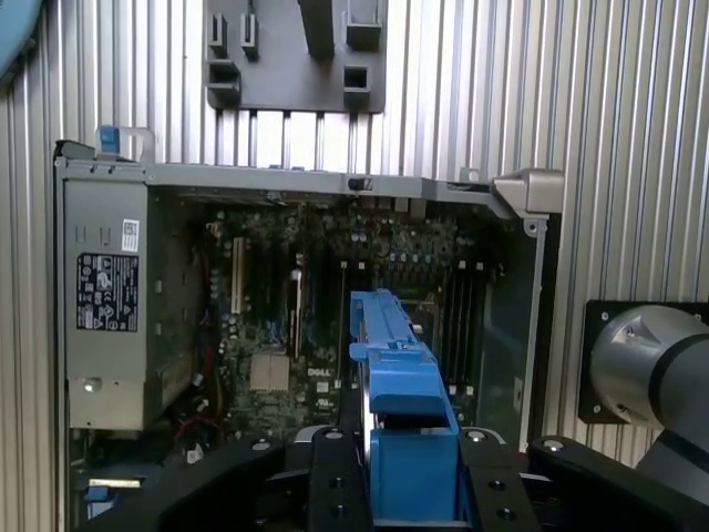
The photo places the disk at (396, 389) at a depth of 4.4 inches.
The real-world distance between the disk at (396, 389) and the point at (41, 256) is approximately 22.0 inches.
The distance from the camera to the point at (419, 261) is 20.2 inches.
Comparing how far the point at (49, 396) and the point at (64, 244) are from the camera, the farther is the point at (49, 396).
The estimated depth of the point at (41, 256) from the camera is 20.3 inches.
The z-distance from the camera to the point at (373, 212) is 19.7 inches.
Straight-line distance, the point at (419, 261) to the point at (641, 131): 12.5 inches.
Relative to the camera, the point at (641, 131) is deeper than the point at (137, 155) by 5.7 inches.
